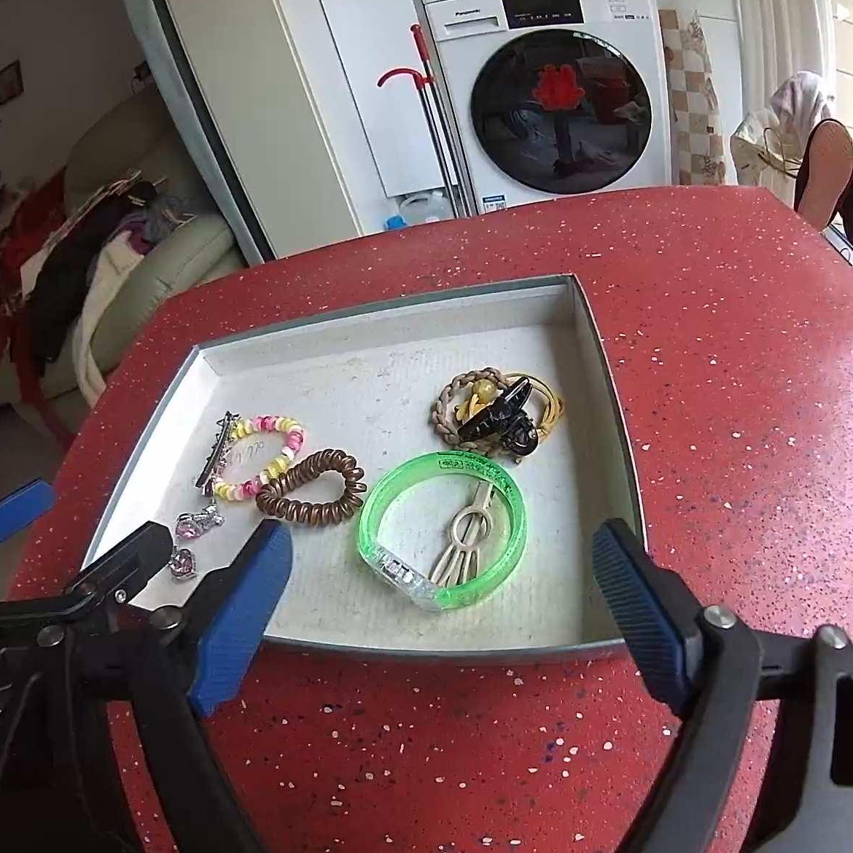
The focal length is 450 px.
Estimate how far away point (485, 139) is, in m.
1.062
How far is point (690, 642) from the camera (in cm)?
6.3
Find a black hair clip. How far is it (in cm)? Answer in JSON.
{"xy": [503, 418], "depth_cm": 20.8}
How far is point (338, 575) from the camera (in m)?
0.196
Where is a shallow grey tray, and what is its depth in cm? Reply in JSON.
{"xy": [357, 375], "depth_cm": 29.1}
